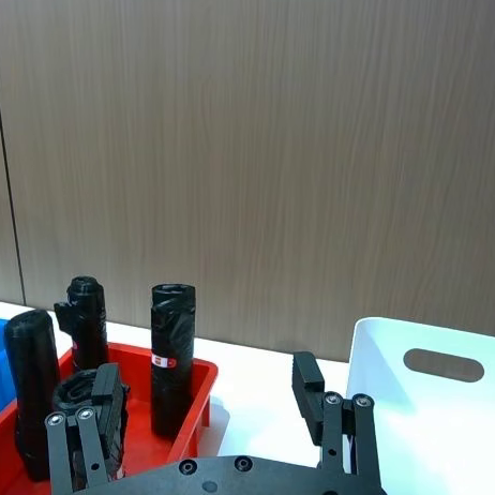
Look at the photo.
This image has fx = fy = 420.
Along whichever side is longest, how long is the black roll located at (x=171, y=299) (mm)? I'd guess 164 mm.
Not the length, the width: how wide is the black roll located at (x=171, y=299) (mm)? The black roll located at (x=171, y=299): about 40 mm.
